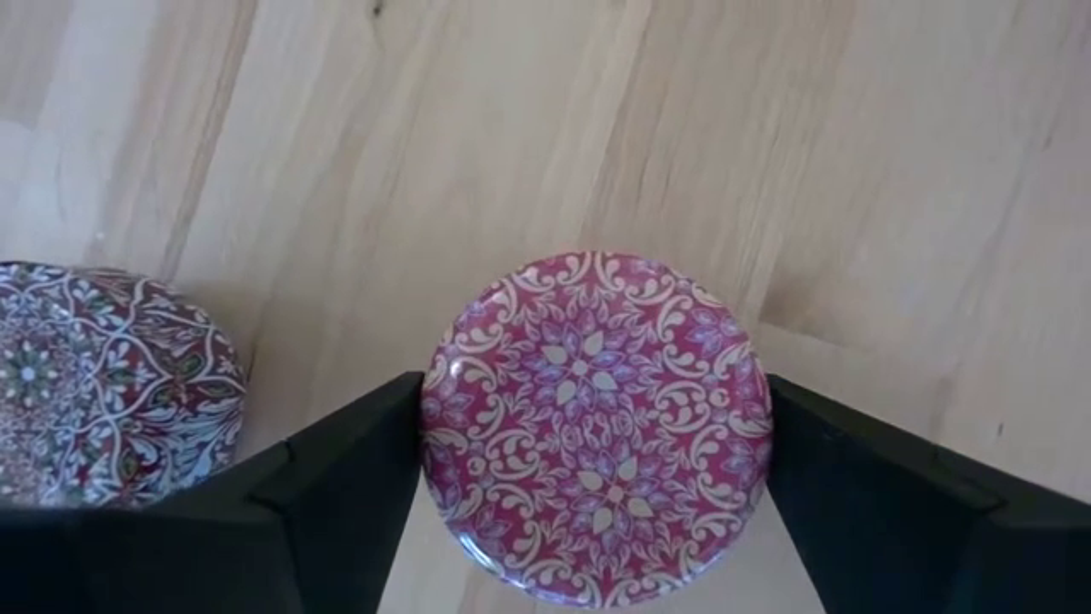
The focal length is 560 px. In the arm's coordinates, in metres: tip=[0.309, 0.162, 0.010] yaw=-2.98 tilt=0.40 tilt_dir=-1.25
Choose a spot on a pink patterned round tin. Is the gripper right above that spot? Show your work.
Pink patterned round tin: at (594, 425)
Spot straight below the gripper: (597, 398)
Gap right in the picture ≈ 0.000 m
Gap up in the picture ≈ -0.003 m
Picture right, in the arm's axes = (cos(yaw), sin(yaw)) = (cos(-2.98), sin(-2.98)) = (-0.987, -0.161)
Picture up, in the arm's axes = (-sin(yaw), cos(yaw)) = (0.161, -0.987)
Move = gap right × picture right + gap up × picture up = 0.000 × (-0.987, -0.161) + (-0.003) × (0.161, -0.987) = (0.000, 0.003) m
Target = tip + move = (0.309, 0.162) + (0.000, 0.003) = (0.309, 0.165) m
Length of the move = √(0.000² + 0.003²) = 0.003 m
Lined up (within 0.02 m)? 0.003 < 0.02, so yes
